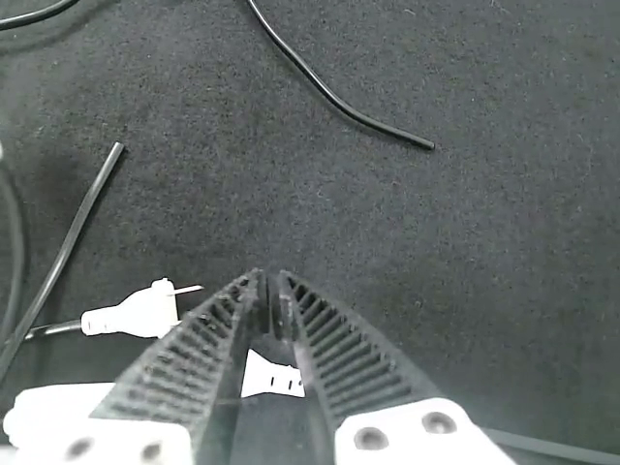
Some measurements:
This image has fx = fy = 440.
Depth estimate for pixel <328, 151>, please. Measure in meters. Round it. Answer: 0.21 m
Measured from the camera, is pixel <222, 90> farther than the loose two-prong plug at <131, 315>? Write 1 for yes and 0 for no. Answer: 1
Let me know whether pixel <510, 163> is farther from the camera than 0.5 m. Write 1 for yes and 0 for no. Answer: 0
